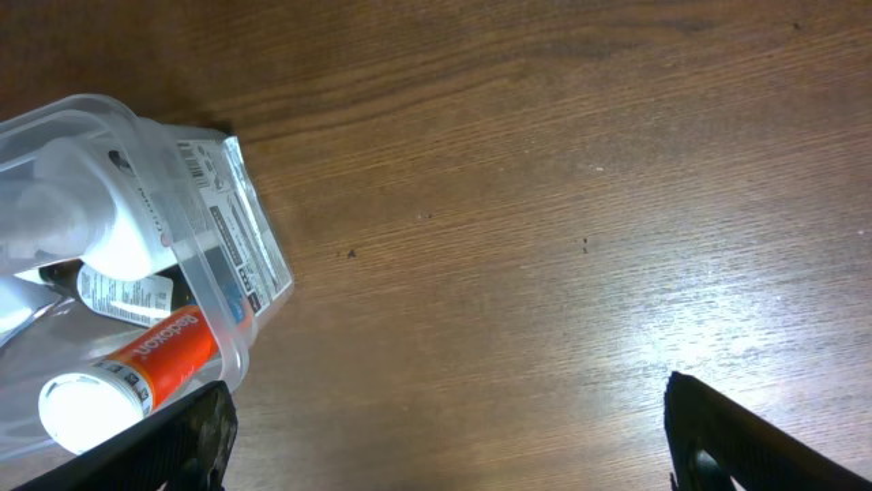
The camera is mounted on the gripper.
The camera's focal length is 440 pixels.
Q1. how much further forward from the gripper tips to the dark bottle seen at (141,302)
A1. ~14.4 centimetres

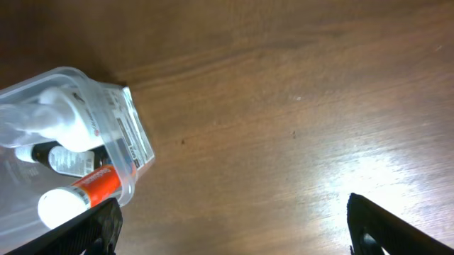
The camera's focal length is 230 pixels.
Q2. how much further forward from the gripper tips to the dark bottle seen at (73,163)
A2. ~15.7 centimetres

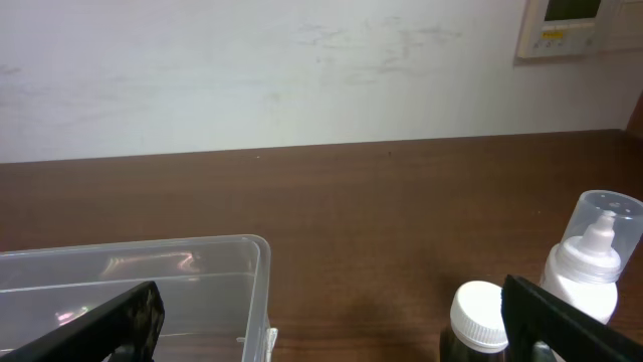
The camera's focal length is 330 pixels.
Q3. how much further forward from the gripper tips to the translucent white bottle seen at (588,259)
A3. ~7.7 centimetres

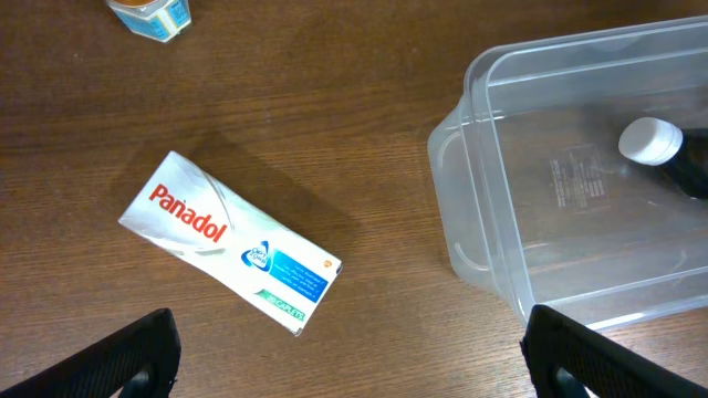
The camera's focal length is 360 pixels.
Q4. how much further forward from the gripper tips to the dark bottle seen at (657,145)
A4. ~16.1 centimetres

